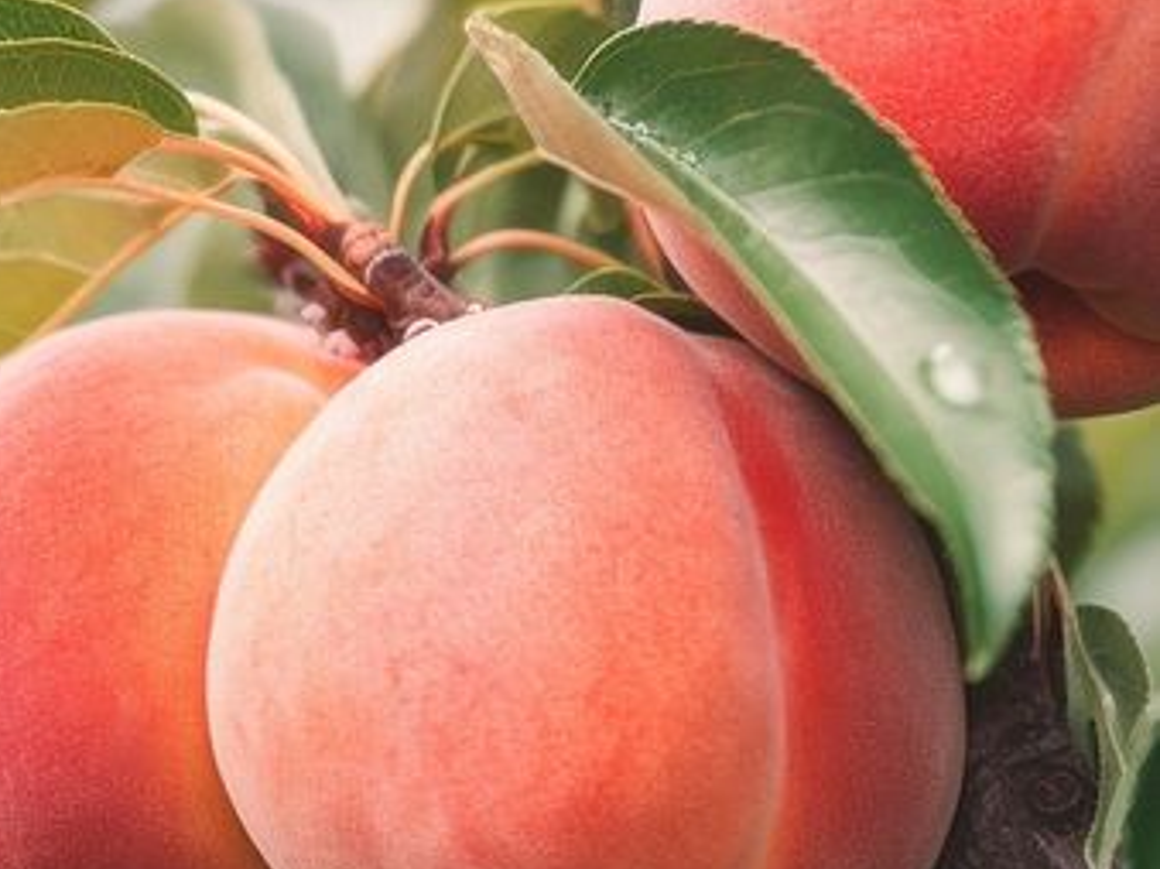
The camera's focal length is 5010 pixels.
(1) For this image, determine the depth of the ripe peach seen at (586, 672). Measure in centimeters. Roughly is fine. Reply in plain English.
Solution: About 45 cm.
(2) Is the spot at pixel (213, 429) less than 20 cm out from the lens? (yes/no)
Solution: No.
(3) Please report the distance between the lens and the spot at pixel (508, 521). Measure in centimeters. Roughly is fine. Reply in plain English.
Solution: Estimated at 46 cm.
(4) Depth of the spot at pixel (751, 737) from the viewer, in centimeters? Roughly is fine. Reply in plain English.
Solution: Maybe 46 cm.
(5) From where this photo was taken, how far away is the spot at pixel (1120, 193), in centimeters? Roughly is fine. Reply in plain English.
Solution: The spot at pixel (1120, 193) sits about 47 cm away.
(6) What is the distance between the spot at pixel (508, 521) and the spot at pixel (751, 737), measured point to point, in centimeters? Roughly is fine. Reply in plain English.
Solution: Roughly 3 cm in a straight line.
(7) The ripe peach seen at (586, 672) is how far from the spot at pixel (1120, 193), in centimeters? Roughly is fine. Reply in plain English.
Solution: It's about 7 cm.
